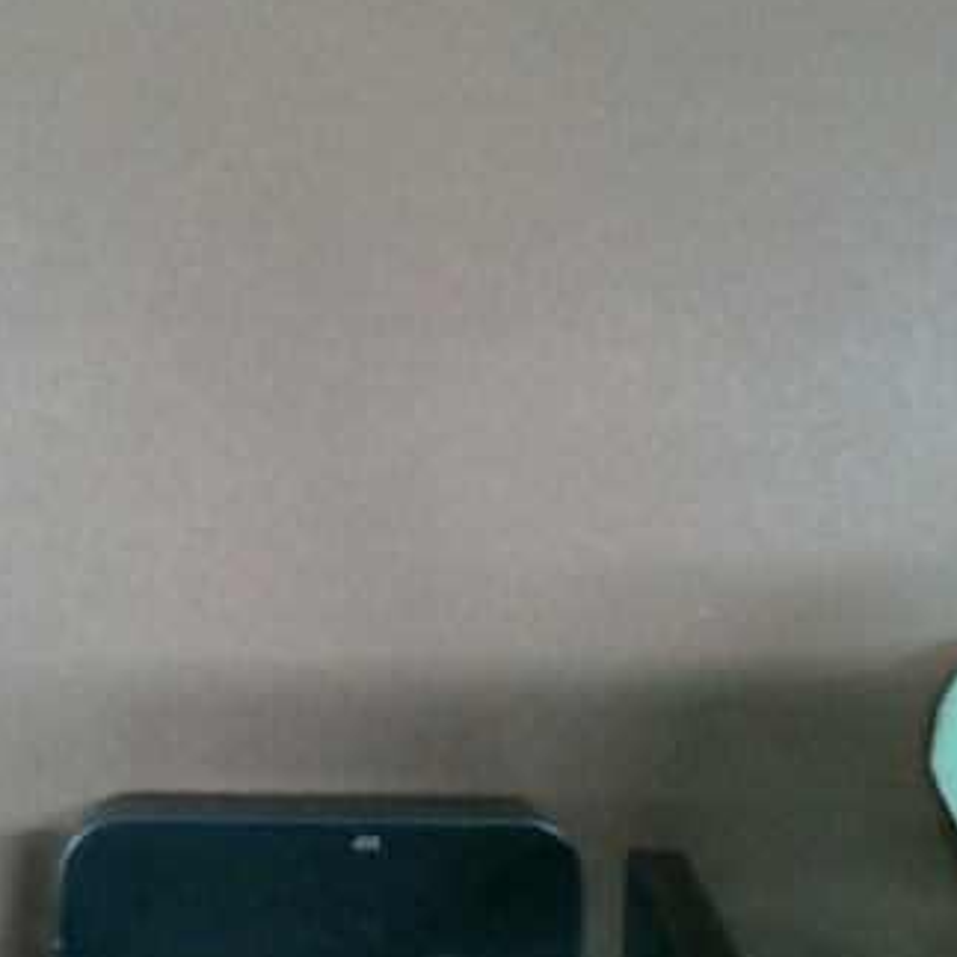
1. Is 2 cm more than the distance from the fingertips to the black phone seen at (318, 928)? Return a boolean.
True
